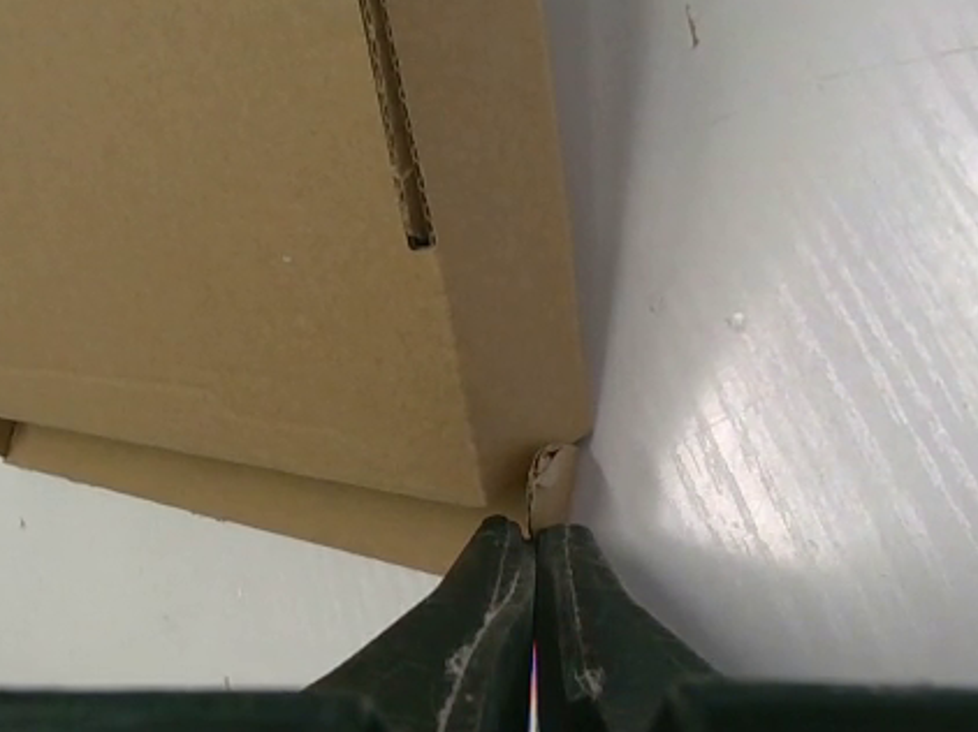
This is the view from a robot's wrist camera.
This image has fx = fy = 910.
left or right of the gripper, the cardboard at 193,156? Left
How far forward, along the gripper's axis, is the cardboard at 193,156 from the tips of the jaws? Approx. 4.9 cm
